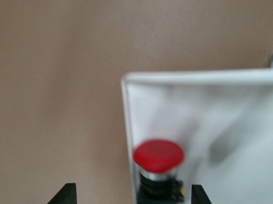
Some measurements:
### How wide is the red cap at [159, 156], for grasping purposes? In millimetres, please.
50 mm, roughly.

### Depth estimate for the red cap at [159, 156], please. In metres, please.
The red cap at [159, 156] sits about 0.182 m away.

